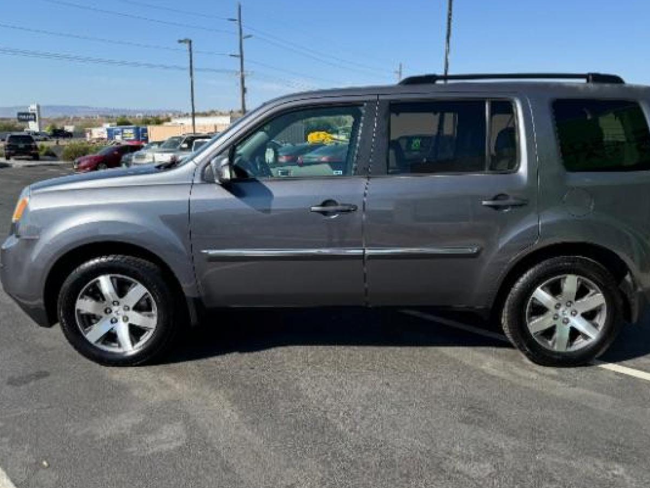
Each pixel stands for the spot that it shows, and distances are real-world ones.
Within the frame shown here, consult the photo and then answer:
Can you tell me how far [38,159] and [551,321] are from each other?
40490 mm

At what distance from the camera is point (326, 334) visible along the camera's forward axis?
173 inches

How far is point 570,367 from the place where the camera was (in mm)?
3748

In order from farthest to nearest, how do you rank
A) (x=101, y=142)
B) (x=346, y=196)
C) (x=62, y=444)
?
(x=101, y=142)
(x=346, y=196)
(x=62, y=444)

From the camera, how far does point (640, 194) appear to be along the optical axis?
3499 mm

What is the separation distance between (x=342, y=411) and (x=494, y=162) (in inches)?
73.3

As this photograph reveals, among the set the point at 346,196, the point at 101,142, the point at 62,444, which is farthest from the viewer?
the point at 101,142

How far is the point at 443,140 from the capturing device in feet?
11.7

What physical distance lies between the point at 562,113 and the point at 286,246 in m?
2.03

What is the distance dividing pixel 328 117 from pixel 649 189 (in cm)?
217

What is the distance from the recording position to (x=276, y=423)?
310cm

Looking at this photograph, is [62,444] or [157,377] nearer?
[62,444]

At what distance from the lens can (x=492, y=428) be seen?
9.90 feet

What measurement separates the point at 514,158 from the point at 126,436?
2.86m

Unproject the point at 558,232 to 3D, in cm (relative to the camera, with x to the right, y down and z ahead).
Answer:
(153, -8, 351)

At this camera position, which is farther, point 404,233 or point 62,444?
point 404,233

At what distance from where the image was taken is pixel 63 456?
283 centimetres

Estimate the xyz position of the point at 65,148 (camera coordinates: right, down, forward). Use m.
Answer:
(-18.68, -6.87, 39.71)

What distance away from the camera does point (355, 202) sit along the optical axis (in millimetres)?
3509

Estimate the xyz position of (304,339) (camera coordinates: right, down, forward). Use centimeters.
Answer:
(-16, 75, 431)

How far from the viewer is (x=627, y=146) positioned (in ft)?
11.6

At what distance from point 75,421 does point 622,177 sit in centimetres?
368
